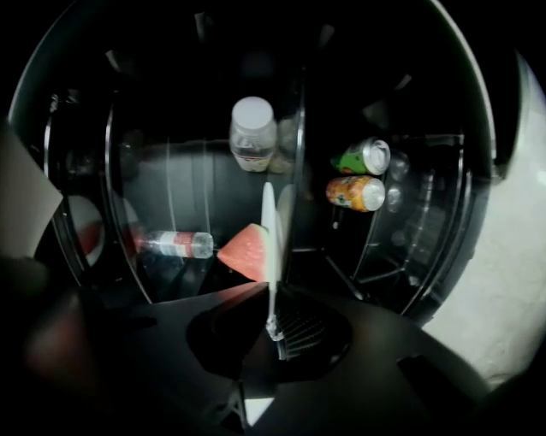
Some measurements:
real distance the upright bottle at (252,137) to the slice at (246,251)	125 mm.
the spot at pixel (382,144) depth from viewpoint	157 mm.
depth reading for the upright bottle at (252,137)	124 mm.
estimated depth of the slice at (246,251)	140 mm.
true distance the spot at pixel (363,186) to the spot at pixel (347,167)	56 mm.
